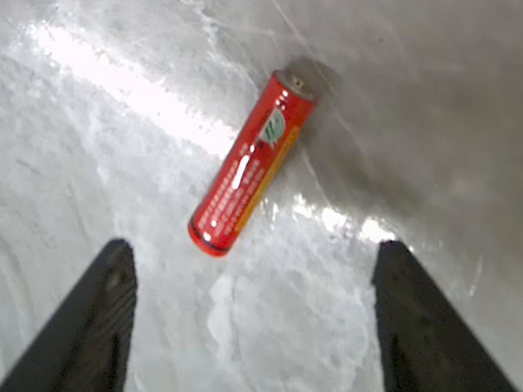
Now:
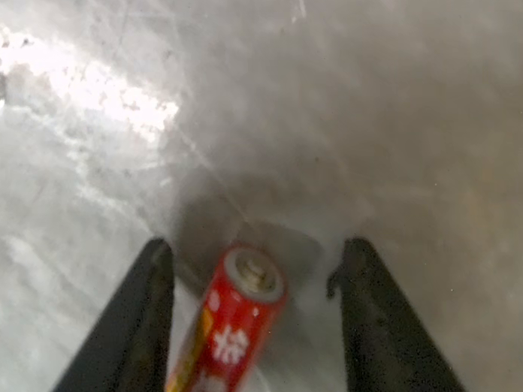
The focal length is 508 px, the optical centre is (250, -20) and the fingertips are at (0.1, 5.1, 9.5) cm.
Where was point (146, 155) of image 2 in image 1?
[258, 31]
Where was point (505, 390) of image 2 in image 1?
[518, 233]
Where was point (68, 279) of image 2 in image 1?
[195, 123]
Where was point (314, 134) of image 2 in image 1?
[380, 20]
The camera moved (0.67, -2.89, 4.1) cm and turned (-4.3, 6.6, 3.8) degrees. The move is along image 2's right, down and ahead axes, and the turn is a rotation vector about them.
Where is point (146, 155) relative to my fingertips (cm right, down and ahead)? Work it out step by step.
Same point in image 1: (258, 31)
Lens distortion: small
Without the rotation = (258, 31) rotated by (4.3, -6.6, -3.8) degrees = (202, -6)
Shift in y = -6 - 155 = -161 px
Pixels from centre = -6 - (-20) = 14 px
Depth = (focal length · move down - pixels from centre · move ahead) / shift = (508 · (-2.89) - 14 · 4.1) / (-161) = (-1468.12 - 57.4) / (-161) = -1525.52 / (-161) = 9.5 cm
Right of the camera ≈ -2.0 cm
Down from the camera ≈ 3.1 cm
From the fingertips = (right, down, depth) - fingertips = (-2.0, 3.1, 9.5) - (0.1, 5.1, 9.5) = (-2.1, -2.0, 0.0) cm
Between the fingers? maybe
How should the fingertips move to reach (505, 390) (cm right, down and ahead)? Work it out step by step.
Same point in image 1: (518, 233)
Lens distortion: small
Without the rotation = (518, 233) rotated by (4.3, -6.6, -3.8) degrees = (454, 161)
Shift in y = 161 - 390 = -229 px
Pixels from centre = 161 - (-20) = 181 px
Depth = (focal length · move down - pixels from centre · move ahead) / shift = (508 · (-2.89) - 181 · 4.1) / (-229) = (-1468.12 - 742.1) / (-229) = -2210.22 / (-229) = 9.7 cm
Right of the camera ≈ 4.8 cm
Down from the camera ≈ 7.3 cm
From the fingertips = (right, down, depth) - fingertips = (4.8, 7.3, 9.7) - (0.1, 5.1, 9.5) = (4.7, 2.2, 0.2) cm
Between the fingers? no
